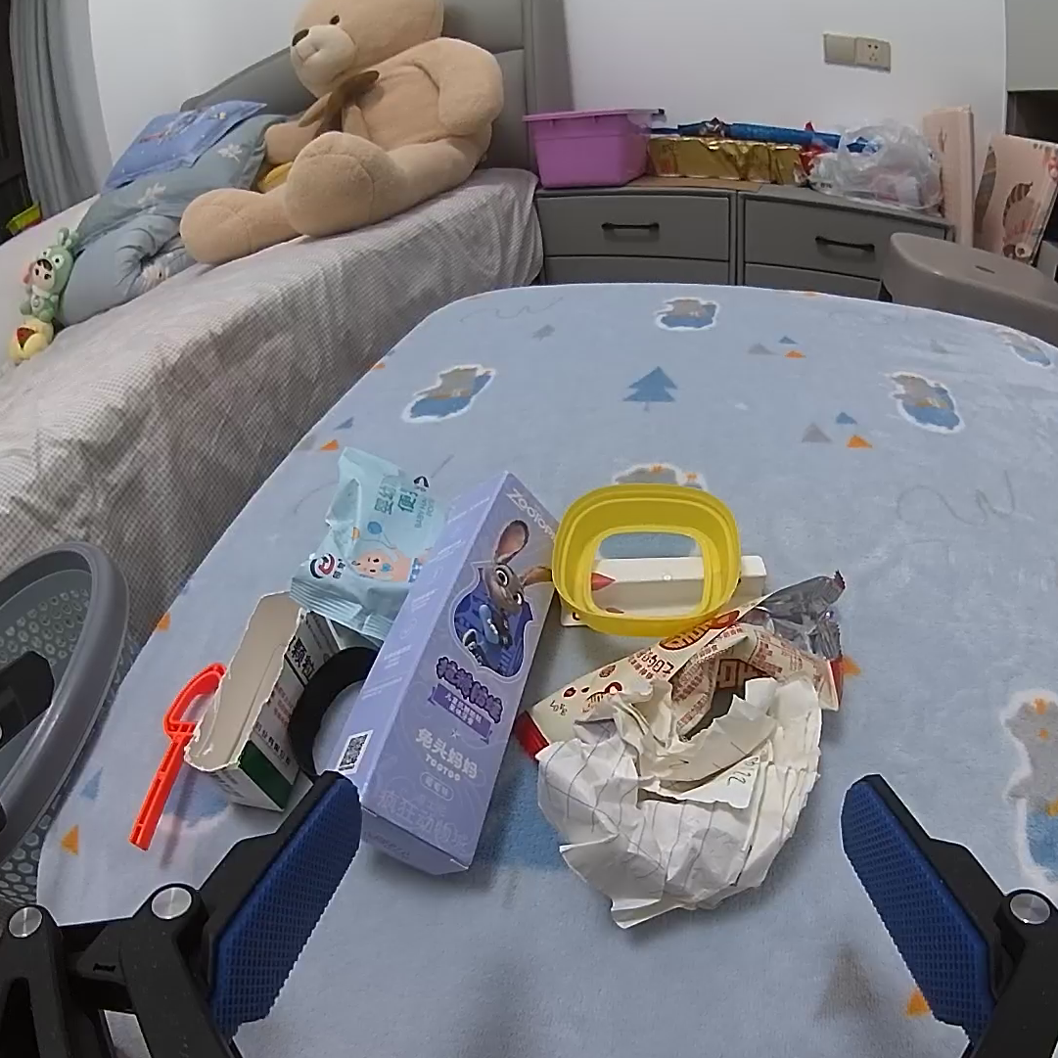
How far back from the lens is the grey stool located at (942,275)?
It's 56.4 cm away.
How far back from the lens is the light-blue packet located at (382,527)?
It's 24.5 cm away.
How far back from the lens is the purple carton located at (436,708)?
It's 17.7 cm away.
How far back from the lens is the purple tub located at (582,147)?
It's 102.8 cm away.
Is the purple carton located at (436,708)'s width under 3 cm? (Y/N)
N
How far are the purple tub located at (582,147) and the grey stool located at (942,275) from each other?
~88.8 cm
